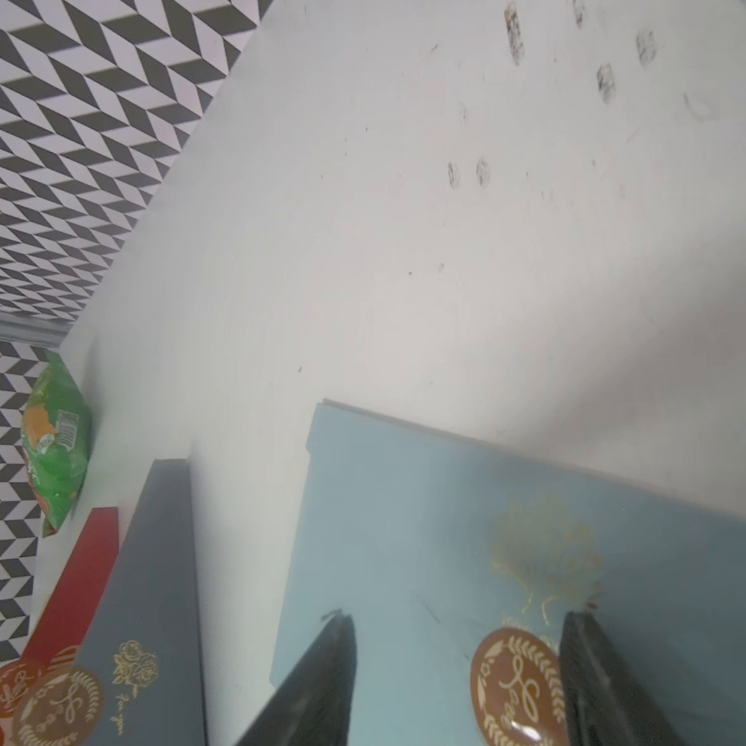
which way would the round brown seal at (517, 685) have to go, left or right, to be in the middle of the frame horizontally?
Left
From the light blue envelope at (455, 523), in which camera directions and by how much does the round brown seal at (517, 685) lie? Left/right, up/down, forward/back please. I need it in cm. Roughly is fine.
Right 1 cm / down 3 cm / back 2 cm
